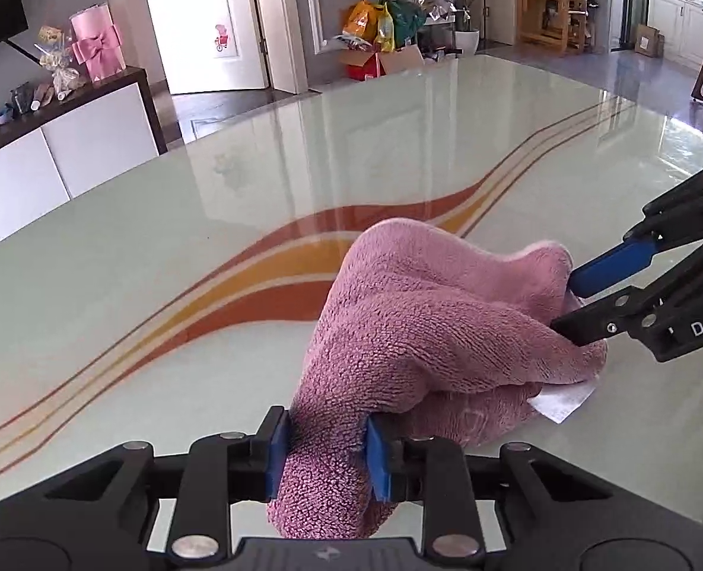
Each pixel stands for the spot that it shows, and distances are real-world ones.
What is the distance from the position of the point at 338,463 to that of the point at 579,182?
0.41 metres

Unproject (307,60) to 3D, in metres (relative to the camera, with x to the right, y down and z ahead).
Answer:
(-0.215, -1.170, 2.109)

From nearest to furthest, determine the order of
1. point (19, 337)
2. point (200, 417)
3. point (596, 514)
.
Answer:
point (596, 514)
point (200, 417)
point (19, 337)

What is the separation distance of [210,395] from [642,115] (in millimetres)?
766

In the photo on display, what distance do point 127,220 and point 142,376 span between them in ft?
0.76

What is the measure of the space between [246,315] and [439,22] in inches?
98.47

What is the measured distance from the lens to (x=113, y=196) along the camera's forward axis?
1.583 ft

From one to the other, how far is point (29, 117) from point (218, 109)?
1109 millimetres

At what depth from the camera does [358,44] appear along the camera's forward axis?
2041 mm

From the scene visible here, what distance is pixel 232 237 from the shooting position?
0.38 m

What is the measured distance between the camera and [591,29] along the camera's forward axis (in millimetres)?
2912

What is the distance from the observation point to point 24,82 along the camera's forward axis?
4.052 feet

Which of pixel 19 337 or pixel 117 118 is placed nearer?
pixel 19 337

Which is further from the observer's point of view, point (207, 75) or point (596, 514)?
point (207, 75)

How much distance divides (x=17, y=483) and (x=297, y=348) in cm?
21.0

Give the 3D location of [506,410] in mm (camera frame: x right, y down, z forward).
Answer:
(75, 58, 200)

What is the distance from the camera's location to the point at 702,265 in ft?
0.46

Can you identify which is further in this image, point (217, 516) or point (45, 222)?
point (45, 222)

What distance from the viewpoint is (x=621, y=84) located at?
2354 millimetres

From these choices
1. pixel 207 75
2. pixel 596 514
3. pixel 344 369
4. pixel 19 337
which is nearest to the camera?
pixel 596 514

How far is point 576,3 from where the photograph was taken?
2.57 meters

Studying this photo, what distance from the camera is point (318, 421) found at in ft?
0.47

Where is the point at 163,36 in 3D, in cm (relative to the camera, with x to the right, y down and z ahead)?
(-111.6, -154.4, 225.1)
